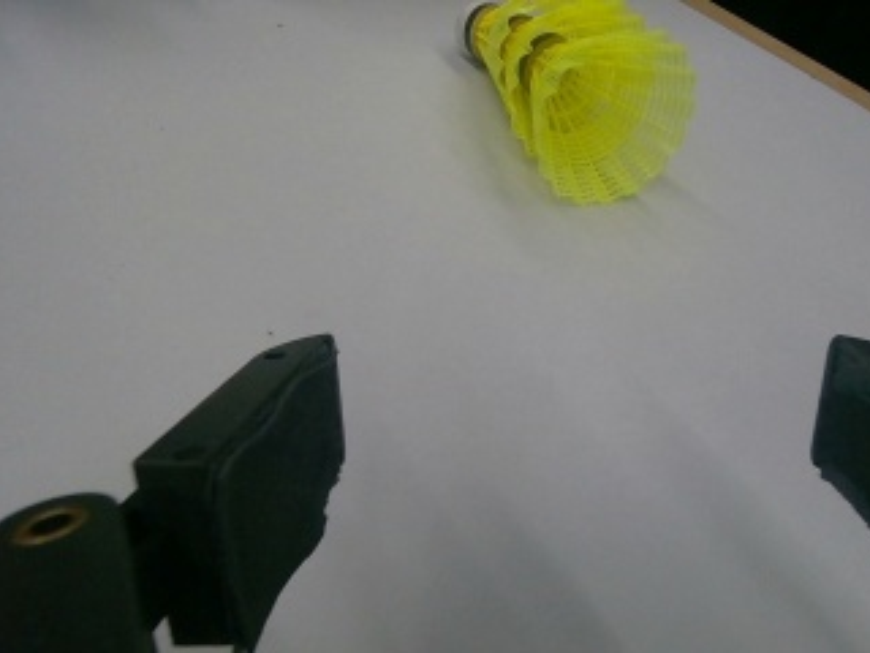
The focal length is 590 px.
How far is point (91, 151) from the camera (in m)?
0.195
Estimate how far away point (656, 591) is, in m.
0.134
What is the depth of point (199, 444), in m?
0.065
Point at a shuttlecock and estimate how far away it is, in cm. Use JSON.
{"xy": [594, 77], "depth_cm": 24.3}
